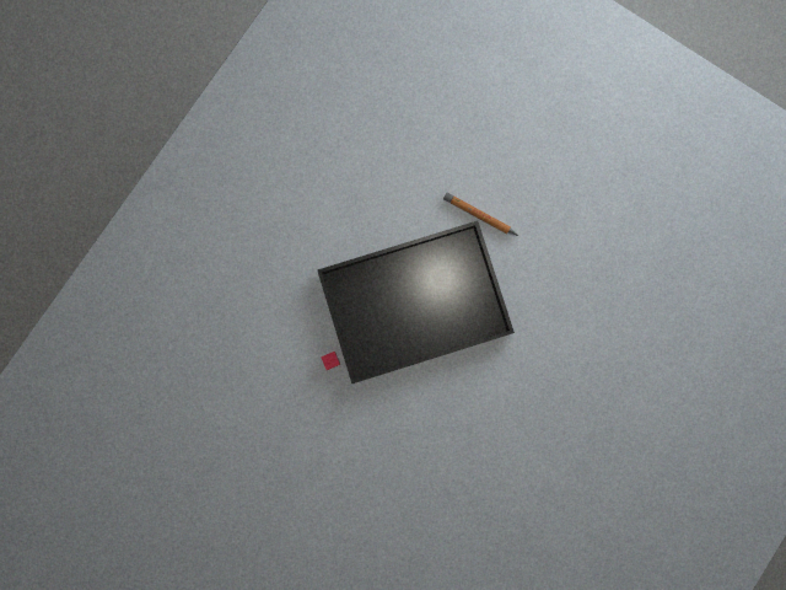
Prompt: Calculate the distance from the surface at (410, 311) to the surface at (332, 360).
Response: around 147mm

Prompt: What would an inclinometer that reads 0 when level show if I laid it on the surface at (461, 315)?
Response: around 0°

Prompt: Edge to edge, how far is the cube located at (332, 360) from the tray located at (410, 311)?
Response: around 9mm

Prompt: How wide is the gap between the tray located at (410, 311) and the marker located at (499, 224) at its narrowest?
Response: around 8mm

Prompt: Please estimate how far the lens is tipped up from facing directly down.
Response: around 5°

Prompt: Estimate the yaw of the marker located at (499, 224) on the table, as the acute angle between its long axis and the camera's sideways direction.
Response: around 29°

